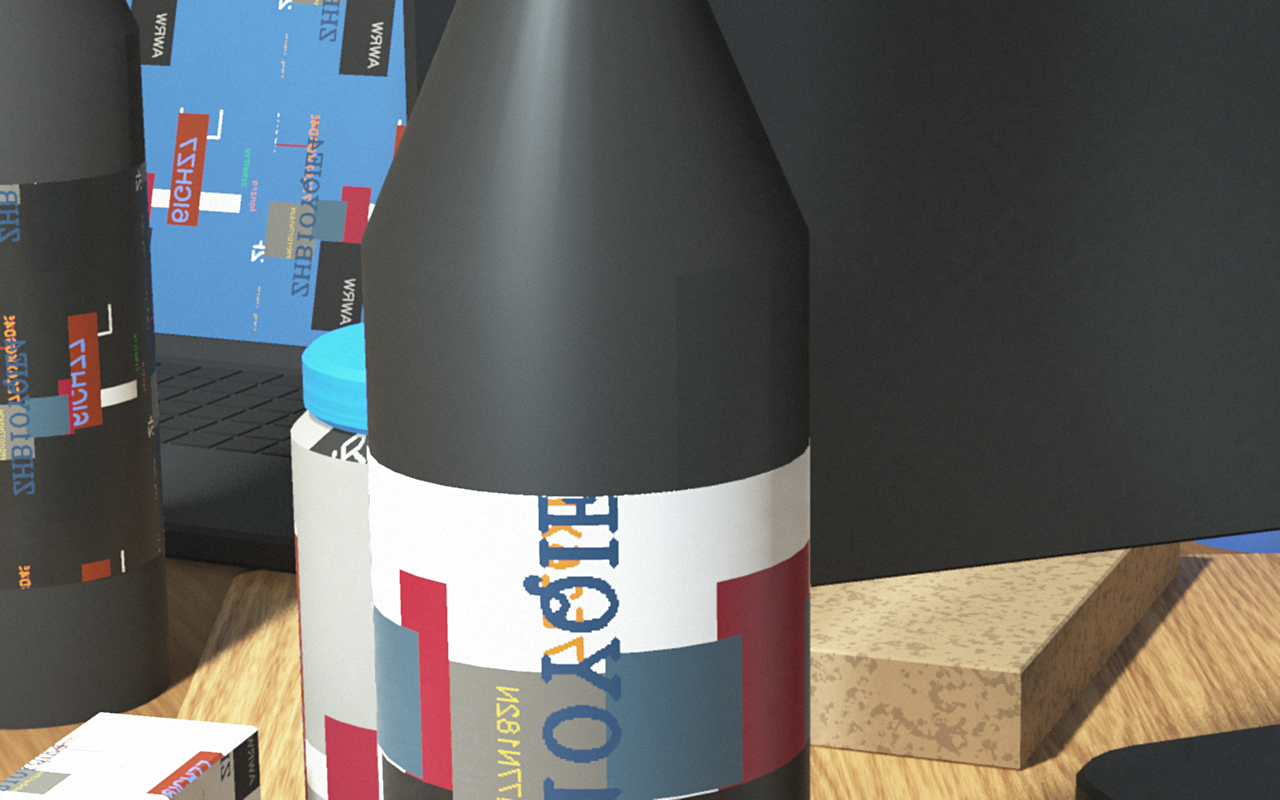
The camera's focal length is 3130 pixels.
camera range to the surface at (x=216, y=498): 1043 millimeters
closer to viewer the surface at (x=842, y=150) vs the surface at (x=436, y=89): The surface at (x=436, y=89)
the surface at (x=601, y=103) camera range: 499 millimeters
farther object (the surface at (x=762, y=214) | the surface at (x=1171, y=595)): The surface at (x=1171, y=595)
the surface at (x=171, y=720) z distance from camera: 723 millimeters
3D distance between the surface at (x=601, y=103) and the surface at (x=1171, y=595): 504 millimeters
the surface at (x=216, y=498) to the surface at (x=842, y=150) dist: 451 millimeters
